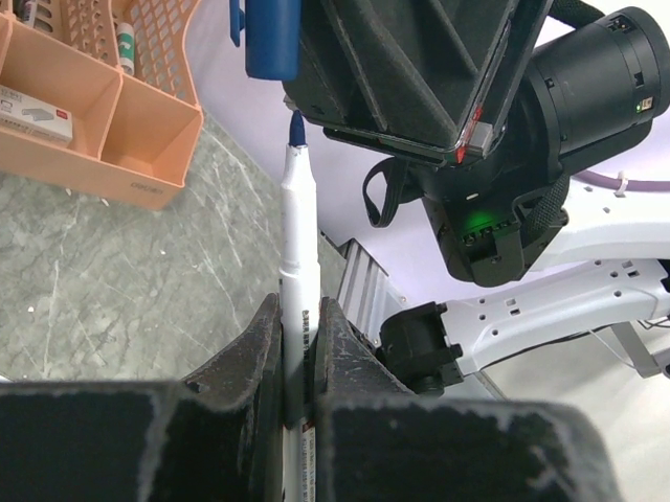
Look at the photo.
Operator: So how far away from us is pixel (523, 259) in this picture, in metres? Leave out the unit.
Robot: 0.290
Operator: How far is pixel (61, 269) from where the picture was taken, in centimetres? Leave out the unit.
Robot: 33.9
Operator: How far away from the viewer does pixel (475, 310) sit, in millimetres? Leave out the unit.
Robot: 437
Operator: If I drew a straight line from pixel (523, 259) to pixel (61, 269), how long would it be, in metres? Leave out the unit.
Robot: 0.333
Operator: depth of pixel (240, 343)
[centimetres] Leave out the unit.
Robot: 9.9
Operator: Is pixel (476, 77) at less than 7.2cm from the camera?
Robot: no
